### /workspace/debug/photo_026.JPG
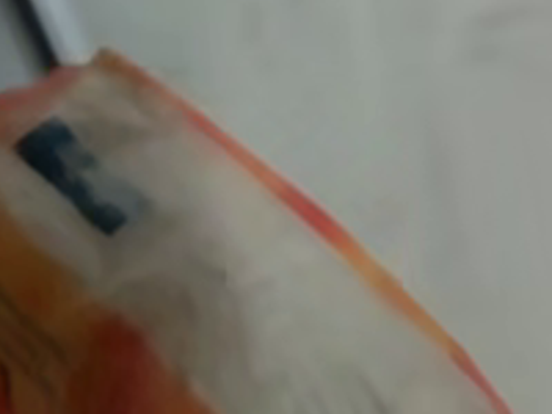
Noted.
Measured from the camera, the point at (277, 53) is 9 in away.
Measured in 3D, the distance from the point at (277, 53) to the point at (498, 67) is 2 in.
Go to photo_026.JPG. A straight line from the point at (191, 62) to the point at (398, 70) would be 2 in long.
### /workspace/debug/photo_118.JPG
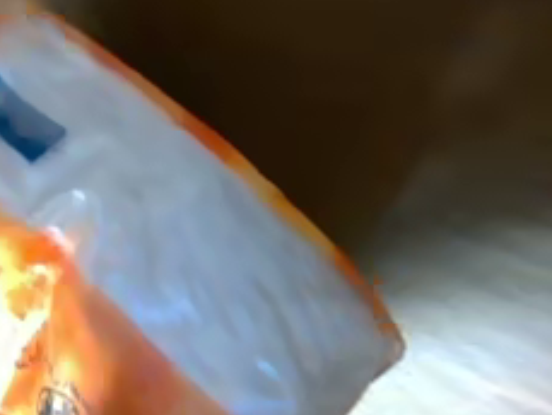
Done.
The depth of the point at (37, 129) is 3 in.
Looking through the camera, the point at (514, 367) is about 4 in away.
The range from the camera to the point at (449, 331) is 4 in.
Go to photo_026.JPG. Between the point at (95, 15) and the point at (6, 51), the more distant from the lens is the point at (95, 15).
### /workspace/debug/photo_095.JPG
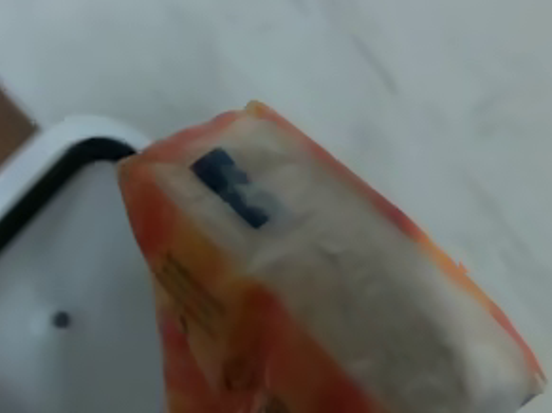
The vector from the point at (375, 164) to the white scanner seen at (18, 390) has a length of 5 in.
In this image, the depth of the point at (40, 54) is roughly 10 in.
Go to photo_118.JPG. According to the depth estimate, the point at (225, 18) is 3 in from the camera.
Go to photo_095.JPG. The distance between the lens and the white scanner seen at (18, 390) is 6 in.
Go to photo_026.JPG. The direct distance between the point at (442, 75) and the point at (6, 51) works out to 4 in.
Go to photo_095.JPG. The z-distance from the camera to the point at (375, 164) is 9 in.
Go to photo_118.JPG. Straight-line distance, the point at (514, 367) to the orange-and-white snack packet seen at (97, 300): 2 in.
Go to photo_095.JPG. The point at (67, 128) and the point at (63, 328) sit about 2 in from each other.
